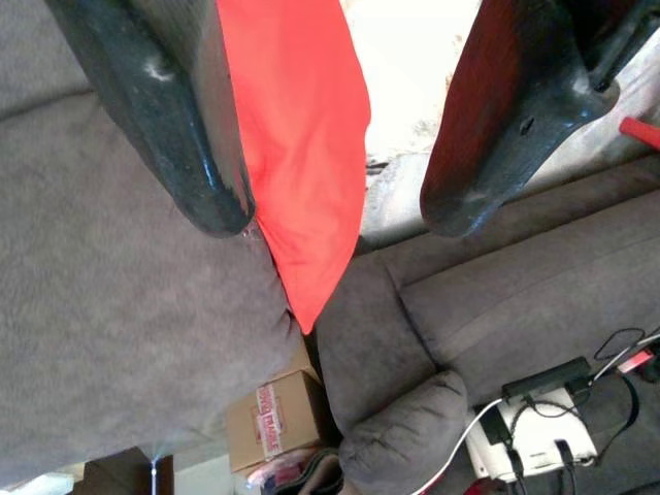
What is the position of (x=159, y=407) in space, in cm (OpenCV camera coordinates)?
(-13.2, 12.2, 30.8)

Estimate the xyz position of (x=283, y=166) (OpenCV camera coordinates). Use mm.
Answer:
(-32, -52, 264)

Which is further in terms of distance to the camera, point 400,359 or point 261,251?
point 400,359

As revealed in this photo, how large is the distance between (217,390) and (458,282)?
28.08 inches

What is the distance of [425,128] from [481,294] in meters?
0.395

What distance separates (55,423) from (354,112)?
1.015 feet

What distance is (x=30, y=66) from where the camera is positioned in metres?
0.244

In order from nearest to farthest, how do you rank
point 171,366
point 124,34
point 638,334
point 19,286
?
point 124,34, point 19,286, point 171,366, point 638,334

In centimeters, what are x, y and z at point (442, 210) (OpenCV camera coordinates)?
(2.5, -0.8, 9.4)

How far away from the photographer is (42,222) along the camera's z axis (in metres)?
0.232

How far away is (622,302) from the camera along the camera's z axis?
895mm

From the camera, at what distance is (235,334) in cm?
30.0

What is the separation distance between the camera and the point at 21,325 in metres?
0.242

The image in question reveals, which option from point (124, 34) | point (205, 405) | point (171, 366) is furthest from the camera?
point (205, 405)

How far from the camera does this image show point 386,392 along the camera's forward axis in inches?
33.10

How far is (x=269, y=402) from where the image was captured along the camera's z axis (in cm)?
105.5

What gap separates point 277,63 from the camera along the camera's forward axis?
221mm

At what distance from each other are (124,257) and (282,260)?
12.0cm

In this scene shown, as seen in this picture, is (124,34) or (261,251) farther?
(261,251)

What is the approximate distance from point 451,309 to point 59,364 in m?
0.771

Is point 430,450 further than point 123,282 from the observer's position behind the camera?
Yes

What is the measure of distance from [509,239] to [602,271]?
0.206 m

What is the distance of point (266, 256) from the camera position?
314 mm
